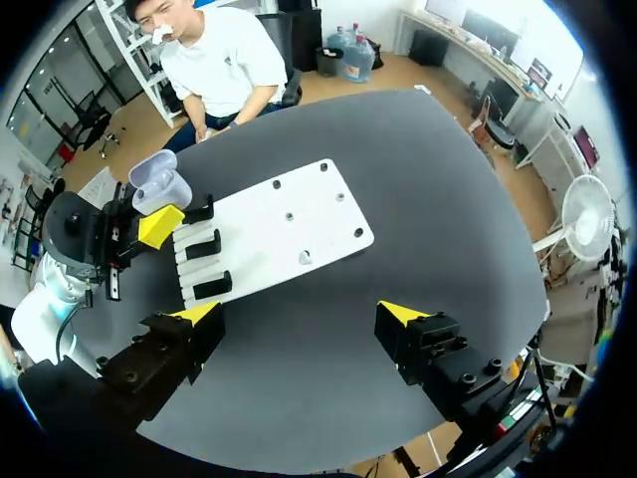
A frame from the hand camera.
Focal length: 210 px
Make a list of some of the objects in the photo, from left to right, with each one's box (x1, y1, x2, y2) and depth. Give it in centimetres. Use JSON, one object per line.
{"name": "white board with holes", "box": [173, 159, 374, 309], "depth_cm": 30.4}
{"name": "black trash bin", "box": [316, 48, 344, 77], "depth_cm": 144.6}
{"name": "blue water jug", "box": [343, 35, 375, 83], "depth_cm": 131.8}

